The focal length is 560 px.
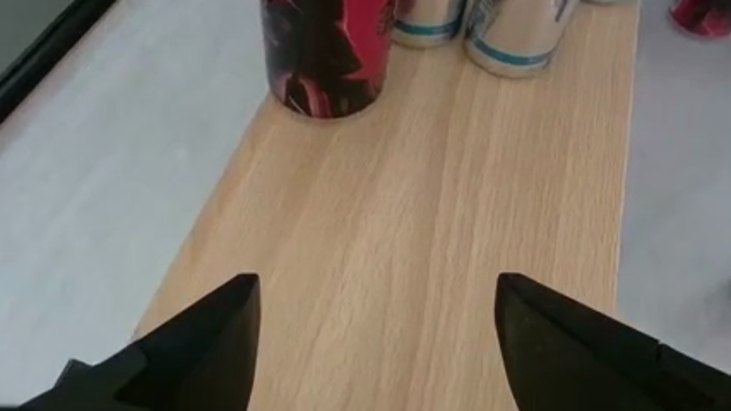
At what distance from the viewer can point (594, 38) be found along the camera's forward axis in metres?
0.347

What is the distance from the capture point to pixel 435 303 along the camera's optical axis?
0.808 ft

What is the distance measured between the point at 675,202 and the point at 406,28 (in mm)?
291

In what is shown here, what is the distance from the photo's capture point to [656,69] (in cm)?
55.0

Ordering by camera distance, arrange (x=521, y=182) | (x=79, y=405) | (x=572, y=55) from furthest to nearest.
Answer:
(x=572, y=55) → (x=521, y=182) → (x=79, y=405)

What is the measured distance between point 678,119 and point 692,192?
80mm

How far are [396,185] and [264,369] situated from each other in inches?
4.30

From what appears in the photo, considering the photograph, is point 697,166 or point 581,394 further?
point 697,166

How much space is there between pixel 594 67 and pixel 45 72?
0.459 metres

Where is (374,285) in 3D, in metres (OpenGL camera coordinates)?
(0.003, -0.035, -0.249)

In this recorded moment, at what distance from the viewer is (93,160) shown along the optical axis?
0.444 metres

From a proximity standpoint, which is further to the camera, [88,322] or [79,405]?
[88,322]

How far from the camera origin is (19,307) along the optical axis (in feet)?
1.231

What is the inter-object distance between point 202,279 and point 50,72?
1.198 feet

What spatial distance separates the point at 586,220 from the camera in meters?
0.277

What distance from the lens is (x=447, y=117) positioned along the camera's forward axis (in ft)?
0.999

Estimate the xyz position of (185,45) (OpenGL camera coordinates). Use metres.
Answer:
(-0.174, 0.154, -0.520)

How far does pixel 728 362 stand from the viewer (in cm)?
40.3

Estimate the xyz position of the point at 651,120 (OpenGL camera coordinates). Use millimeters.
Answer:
(255, 76, -515)

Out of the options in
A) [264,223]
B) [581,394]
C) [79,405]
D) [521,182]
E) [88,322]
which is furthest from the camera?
[88,322]

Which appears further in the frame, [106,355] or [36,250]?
[36,250]

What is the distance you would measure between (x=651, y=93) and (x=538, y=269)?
1.171 feet

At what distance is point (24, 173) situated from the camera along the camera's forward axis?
43.1 cm
